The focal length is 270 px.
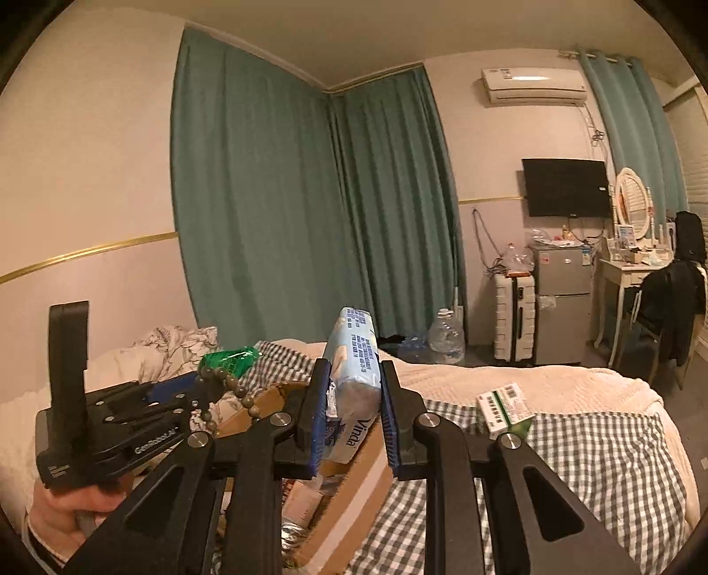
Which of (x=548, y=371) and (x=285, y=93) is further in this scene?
(x=285, y=93)

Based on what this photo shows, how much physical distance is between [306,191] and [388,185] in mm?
739

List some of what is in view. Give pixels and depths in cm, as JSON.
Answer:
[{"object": "green packet", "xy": [228, 358], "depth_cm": 21.9}, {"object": "blue Vinda tissue pack", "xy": [355, 376], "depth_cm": 9.4}]

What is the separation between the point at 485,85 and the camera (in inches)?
58.18

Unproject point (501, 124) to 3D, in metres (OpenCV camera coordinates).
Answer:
(1.124, -1.302, 1.547)

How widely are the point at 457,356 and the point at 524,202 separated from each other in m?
1.231

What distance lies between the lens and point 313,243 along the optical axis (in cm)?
187.0

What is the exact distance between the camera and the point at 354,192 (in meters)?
2.255

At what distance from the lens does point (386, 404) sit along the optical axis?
3.42 inches

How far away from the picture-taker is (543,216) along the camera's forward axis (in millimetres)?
1582

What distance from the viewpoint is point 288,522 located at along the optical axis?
0.249 meters

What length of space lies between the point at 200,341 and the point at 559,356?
1983mm

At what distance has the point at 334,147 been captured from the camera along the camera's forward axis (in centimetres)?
214.3

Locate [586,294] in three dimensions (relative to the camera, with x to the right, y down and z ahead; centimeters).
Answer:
(150.3, -0.7, 128.4)

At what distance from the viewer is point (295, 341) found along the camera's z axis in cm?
82.2

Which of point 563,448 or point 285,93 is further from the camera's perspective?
point 285,93

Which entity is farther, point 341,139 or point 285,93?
point 341,139

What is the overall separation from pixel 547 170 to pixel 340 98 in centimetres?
189.8
